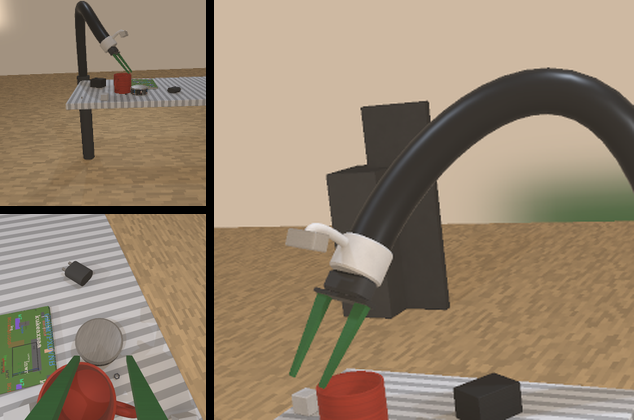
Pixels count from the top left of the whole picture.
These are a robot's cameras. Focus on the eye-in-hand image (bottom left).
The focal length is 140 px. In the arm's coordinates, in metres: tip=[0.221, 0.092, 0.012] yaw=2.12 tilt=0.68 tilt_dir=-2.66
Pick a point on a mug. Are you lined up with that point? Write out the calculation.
Mug: pixel (88, 403)
Where the gripper would land if it went straight down: (102, 364)
Gap right in the image ≈ -0.023 m
Gap up in the image ≈ -0.061 m
Image right, in the arm's axes = (cos(yaw), sin(yaw)) = (cos(2.12), sin(2.12)) = (-0.522, 0.853)
Image up, in the arm's axes = (-sin(yaw), cos(yaw)) = (-0.853, -0.522)
Move = gap right × image right + gap up × image up = -0.023 × (-0.522, 0.853) + (-0.061) × (-0.853, -0.522) = (0.064, 0.012) m
Goal = tip + move = (0.221, 0.092) + (0.064, 0.012) = (0.285, 0.104) m
Distance to move = √(0.064² + 0.012²) = 0.065 m
Lined up (within 0.02 m)? 0.065 ≥ 0.02, so no
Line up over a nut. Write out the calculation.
Nut: pixel (118, 374)
Where the gripper would land if it went straight down: (102, 364)
Gap right in the image ≈ 0.028 m
Gap up in the image ≈ -0.015 m
Image right, in the arm's axes = (cos(yaw), sin(yaw)) = (cos(2.12), sin(2.12)) = (-0.522, 0.853)
Image up, in the arm's axes = (-sin(yaw), cos(yaw)) = (-0.853, -0.522)
Move = gap right × image right + gap up × image up = 0.028 × (-0.522, 0.853) + (-0.015) × (-0.853, -0.522) = (-0.002, 0.032) m
Goal = tip + move = (0.221, 0.092) + (-0.002, 0.032) = (0.219, 0.124) m
Distance to move = √((-0.002)² + 0.032²) = 0.032 m
Lined up before moving (within 0.02 m)? 0.032 ≥ 0.02, so no
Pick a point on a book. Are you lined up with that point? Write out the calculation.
Book: pixel (5, 353)
Where the gripper would land if it went straight down: (102, 364)
Gap right in the image ≈ -0.176 m
Gap up in the image ≈ 0.020 m
Image right, in the arm's axes = (cos(yaw), sin(yaw)) = (cos(2.12), sin(2.12)) = (-0.522, 0.853)
Image up, in the arm's axes = (-sin(yaw), cos(yaw)) = (-0.853, -0.522)
Move = gap right × image right + gap up × image up = -0.176 × (-0.522, 0.853) + 0.020 × (-0.853, -0.522) = (0.075, -0.161) m
Goal = tip + move = (0.221, 0.092) + (0.075, -0.161) = (0.296, -0.069) m
Distance to move = √(0.075² + (-0.161)²) = 0.178 m
Lined up (within 0.02 m)? 0.178 ≥ 0.02, so no
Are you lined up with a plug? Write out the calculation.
Plug: pixel (78, 272)
Where the gripper would land if it went straight down: (102, 364)
Gap right in the image ≈ -0.058 m
Gap up in the image ≈ 0.195 m
Image right, in the arm's axes = (cos(yaw), sin(yaw)) = (cos(2.12), sin(2.12)) = (-0.522, 0.853)
Image up, in the arm's axes = (-sin(yaw), cos(yaw)) = (-0.853, -0.522)
Move = gap right × image right + gap up × image up = -0.058 × (-0.522, 0.853) + 0.195 × (-0.853, -0.522) = (-0.136, -0.151) m
Goal = tip + move = (0.221, 0.092) + (-0.136, -0.151) = (0.085, -0.059) m
Distance to move = √((-0.136)² + (-0.151)²) = 0.203 m
Lined up (within 0.02 m)? 0.203 ≥ 0.02, so no
